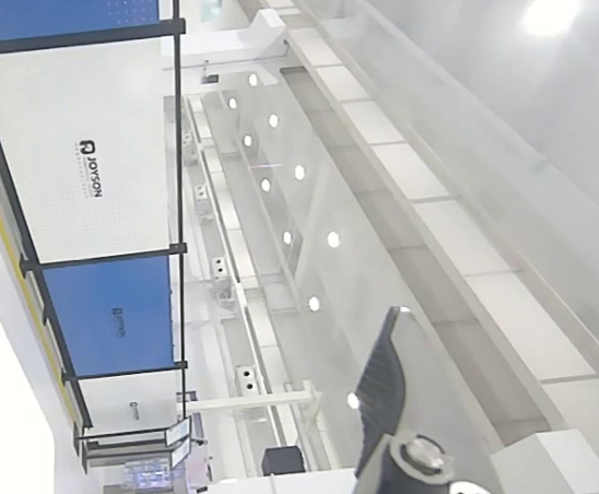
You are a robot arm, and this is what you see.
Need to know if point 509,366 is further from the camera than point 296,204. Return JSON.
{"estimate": false}
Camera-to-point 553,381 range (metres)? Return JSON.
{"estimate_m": 4.02}
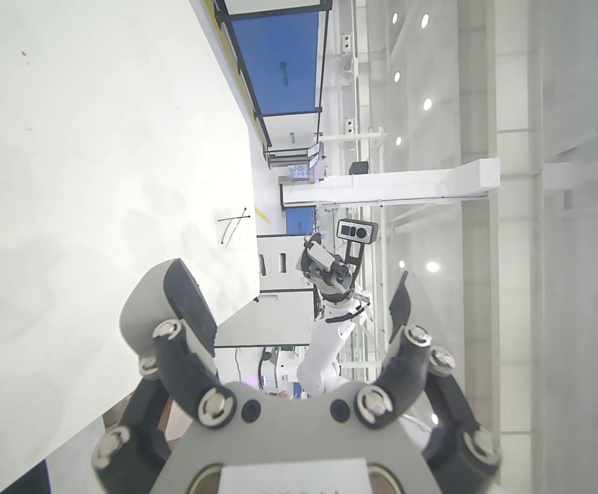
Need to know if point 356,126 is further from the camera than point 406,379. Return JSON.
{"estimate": true}
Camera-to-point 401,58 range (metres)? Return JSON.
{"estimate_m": 3.92}
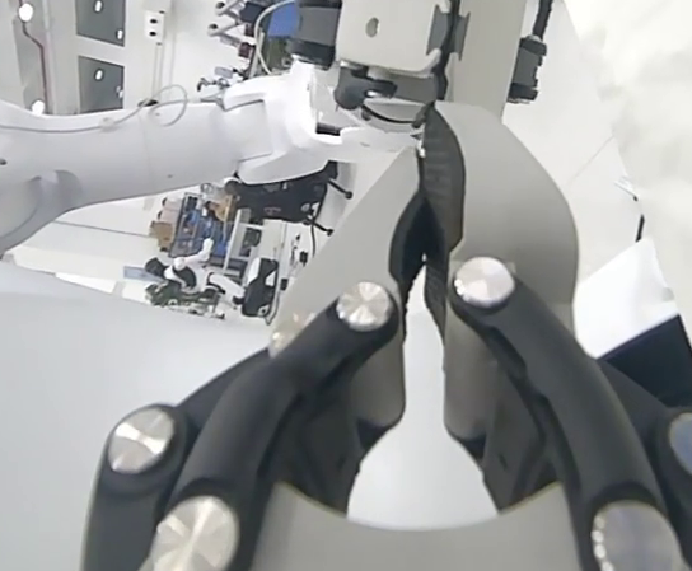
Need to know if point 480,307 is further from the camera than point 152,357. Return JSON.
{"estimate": false}
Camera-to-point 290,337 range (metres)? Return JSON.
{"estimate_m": 0.09}
